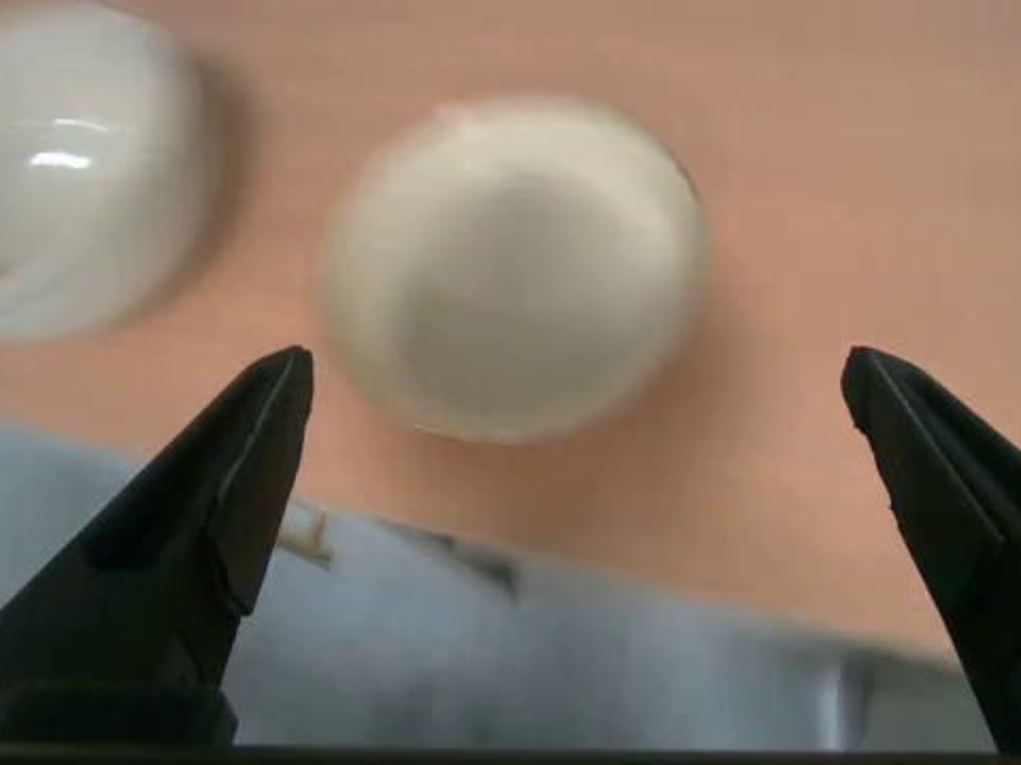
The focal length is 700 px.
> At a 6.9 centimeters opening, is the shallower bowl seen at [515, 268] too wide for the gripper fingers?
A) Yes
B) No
A
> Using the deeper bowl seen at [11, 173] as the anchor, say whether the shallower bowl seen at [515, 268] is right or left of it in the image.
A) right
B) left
A
